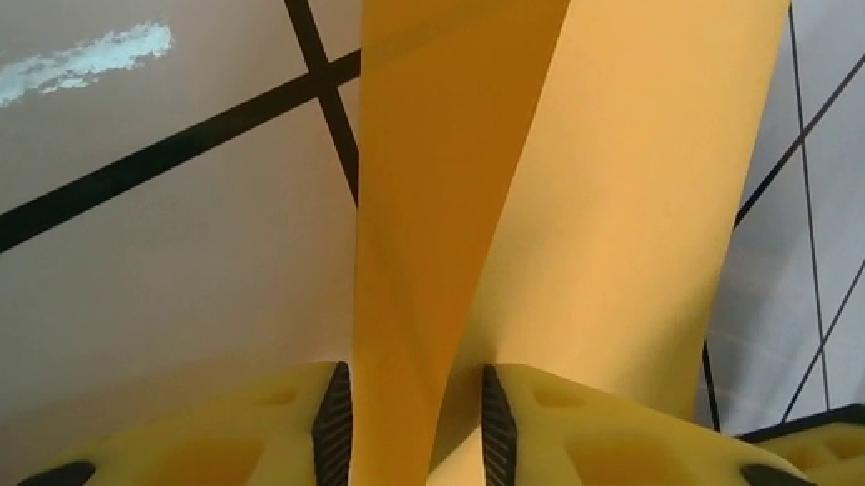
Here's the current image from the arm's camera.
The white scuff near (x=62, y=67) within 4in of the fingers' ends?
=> yep
